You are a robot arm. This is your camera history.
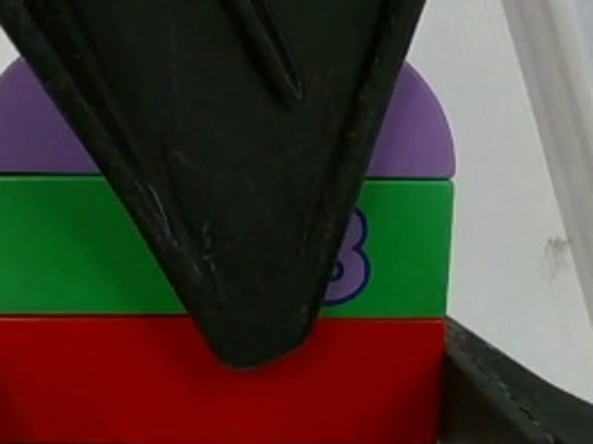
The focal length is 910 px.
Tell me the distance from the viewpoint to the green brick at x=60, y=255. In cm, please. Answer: around 11.7cm
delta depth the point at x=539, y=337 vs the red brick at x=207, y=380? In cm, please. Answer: around 28.7cm
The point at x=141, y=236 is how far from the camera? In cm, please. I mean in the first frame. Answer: around 11.8cm
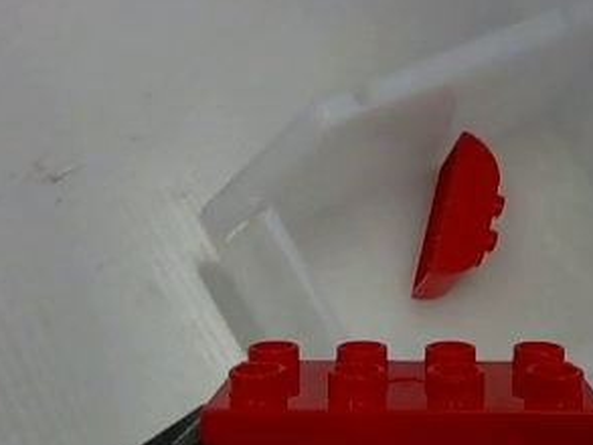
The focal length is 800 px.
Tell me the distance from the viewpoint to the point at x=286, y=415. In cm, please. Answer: around 12.0cm
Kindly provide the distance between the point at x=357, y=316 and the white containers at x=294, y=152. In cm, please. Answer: around 8.0cm
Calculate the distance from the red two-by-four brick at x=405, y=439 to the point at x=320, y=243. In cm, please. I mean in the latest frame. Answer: around 20.8cm
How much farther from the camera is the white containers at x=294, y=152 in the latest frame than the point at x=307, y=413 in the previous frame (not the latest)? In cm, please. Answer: 14.3cm
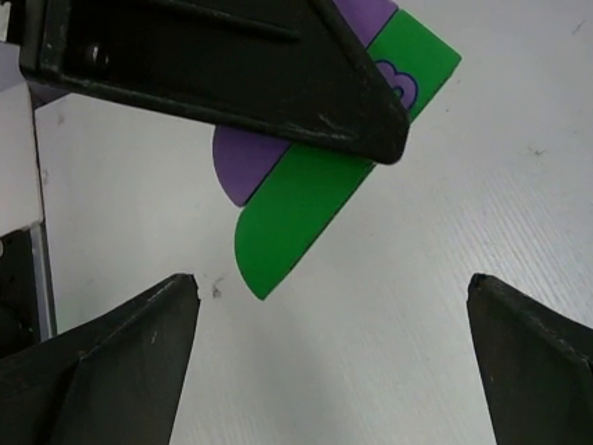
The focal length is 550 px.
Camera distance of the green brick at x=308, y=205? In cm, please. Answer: around 14.2cm
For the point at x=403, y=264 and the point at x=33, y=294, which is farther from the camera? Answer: the point at x=33, y=294
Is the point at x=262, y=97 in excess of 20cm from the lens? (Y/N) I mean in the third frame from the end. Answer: N
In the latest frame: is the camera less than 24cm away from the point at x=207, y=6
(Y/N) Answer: Y
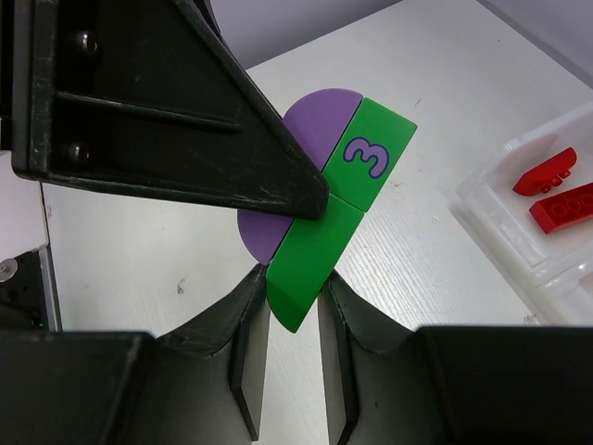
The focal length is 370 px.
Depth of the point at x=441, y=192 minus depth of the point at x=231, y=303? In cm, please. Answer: around 31.5cm
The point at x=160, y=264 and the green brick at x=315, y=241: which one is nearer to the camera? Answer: the green brick at x=315, y=241
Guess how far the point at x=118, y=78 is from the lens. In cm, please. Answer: around 10.0cm
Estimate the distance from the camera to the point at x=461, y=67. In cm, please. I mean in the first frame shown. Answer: around 42.1cm
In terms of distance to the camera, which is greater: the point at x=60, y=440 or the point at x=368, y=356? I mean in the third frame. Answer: the point at x=368, y=356
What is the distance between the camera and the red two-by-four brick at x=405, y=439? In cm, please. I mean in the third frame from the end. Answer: around 11.7cm
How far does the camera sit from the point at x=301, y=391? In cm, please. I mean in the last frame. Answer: around 34.1cm
